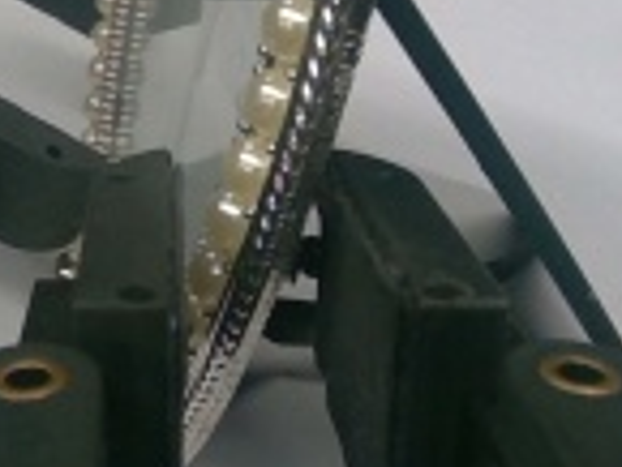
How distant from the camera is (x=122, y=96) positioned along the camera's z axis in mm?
147

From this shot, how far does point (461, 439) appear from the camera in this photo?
80mm

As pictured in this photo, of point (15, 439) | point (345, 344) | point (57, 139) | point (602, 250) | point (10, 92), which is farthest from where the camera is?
point (10, 92)

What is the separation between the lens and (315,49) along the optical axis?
0.087 m

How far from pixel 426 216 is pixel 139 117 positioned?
6.6 cm

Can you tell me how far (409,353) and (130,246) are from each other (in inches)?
1.00

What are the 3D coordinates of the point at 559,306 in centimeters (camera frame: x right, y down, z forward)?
(5.3, 1.6, 21.7)

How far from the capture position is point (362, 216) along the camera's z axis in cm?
9.2

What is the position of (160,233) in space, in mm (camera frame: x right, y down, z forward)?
(-14, 0, 84)

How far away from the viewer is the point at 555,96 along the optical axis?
0.880ft

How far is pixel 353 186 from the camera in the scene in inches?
3.83

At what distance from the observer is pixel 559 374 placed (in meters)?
0.075

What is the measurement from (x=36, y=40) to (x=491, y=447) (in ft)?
0.820

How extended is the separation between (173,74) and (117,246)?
0.053m

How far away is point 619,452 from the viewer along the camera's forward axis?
66 mm

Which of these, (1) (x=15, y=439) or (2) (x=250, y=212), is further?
(2) (x=250, y=212)

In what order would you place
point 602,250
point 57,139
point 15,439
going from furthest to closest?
point 602,250, point 57,139, point 15,439

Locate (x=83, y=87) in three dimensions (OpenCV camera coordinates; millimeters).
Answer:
(-69, -44, 275)

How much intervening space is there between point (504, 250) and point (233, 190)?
0.476ft

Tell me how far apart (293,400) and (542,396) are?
0.132 metres

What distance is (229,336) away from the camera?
0.093 m

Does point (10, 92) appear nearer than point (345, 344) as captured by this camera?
No
